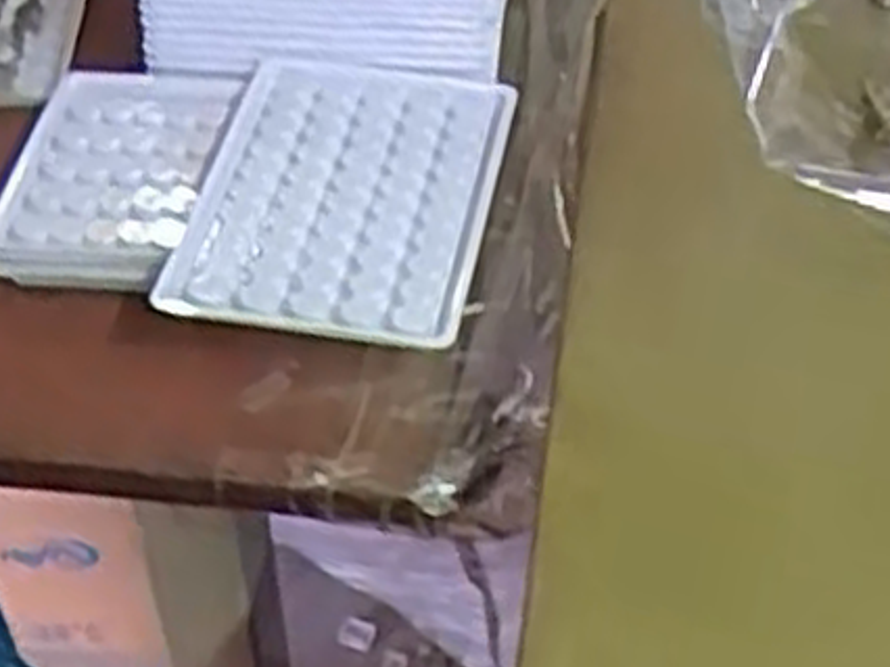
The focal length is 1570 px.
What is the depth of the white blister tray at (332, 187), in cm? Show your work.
Edges: (202, 183), (486, 223)
Actual size ≈ 9.6 cm
Size in pixels = √((486 − 202)² + (223 − 183)²) = 287 px
Distance = focal length × actual size ÷ size in pixels = 1570 × 9.6 ÷ 287 = 52.5 cm
